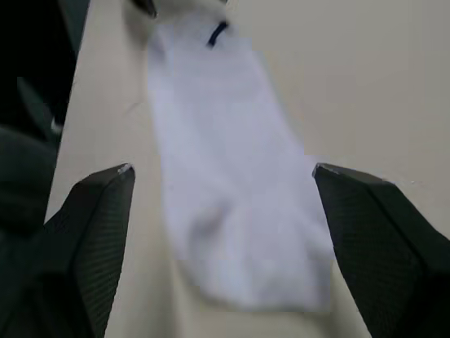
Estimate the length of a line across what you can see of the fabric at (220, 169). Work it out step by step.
Physical size ≈ 7.6 cm
Endpoints: (162, 181), (304, 153)
Apparent size = √((304 - 162)² + (181 - 153)²) = 145 px
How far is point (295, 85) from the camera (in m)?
0.205
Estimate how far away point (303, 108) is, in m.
0.192
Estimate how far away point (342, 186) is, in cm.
8.5
